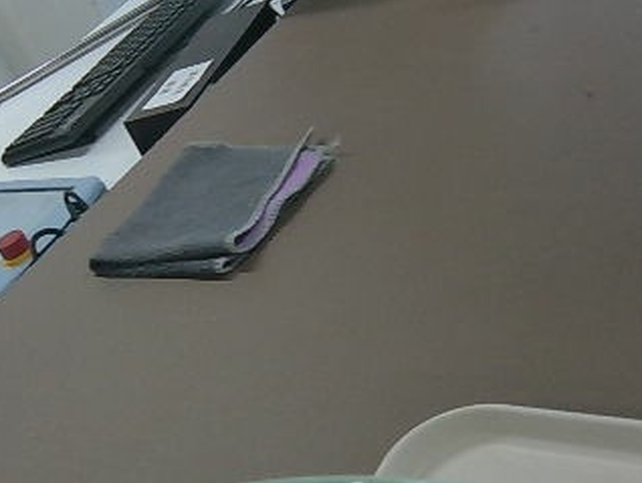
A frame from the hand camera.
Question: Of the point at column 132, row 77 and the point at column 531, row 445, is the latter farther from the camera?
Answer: No.

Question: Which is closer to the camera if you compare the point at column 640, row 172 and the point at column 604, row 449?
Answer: The point at column 604, row 449.

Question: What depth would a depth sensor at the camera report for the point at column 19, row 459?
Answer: 0.433 metres.

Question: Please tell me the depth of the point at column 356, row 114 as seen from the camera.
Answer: 0.646 metres.

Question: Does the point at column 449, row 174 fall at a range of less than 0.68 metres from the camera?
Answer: Yes.

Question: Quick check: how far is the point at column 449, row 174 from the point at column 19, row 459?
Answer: 0.274 metres.

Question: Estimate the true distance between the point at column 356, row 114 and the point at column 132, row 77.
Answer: 0.534 metres.

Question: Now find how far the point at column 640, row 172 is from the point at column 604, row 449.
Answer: 0.187 metres.

